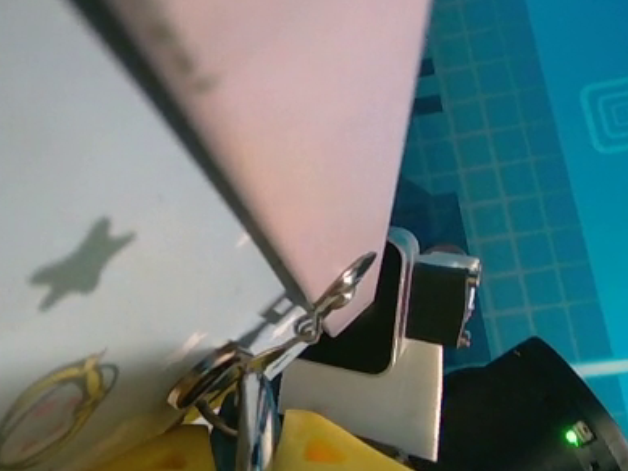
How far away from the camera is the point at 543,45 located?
70.0 centimetres

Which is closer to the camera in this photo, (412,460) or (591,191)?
(412,460)

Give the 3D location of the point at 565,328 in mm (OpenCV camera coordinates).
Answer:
(243, 90, 646)

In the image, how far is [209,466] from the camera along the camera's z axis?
2.99 inches

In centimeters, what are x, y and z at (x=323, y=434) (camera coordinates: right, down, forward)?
(0.1, 2.6, 8.3)

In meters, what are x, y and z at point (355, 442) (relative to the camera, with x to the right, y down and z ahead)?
(0.005, 0.027, 0.083)

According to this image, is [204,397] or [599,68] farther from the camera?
[599,68]

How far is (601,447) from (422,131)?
1.606 feet

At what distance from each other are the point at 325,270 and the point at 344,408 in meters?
0.115

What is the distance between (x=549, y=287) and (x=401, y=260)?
20.42 inches

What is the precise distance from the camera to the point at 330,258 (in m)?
0.094

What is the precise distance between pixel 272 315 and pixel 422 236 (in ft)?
1.944

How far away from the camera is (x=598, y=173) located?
0.673 meters

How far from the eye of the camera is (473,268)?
0.196 meters

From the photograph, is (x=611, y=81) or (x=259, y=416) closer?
(x=259, y=416)

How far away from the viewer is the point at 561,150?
67.9 centimetres

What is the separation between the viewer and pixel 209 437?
84mm

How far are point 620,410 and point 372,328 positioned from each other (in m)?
0.538

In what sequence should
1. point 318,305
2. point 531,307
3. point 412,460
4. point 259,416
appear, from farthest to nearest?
point 531,307
point 412,460
point 318,305
point 259,416

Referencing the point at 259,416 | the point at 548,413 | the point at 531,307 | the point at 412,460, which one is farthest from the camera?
the point at 531,307

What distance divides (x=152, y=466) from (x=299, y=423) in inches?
0.79

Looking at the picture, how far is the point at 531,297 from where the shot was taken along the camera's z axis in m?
0.653

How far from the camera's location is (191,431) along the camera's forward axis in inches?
3.38
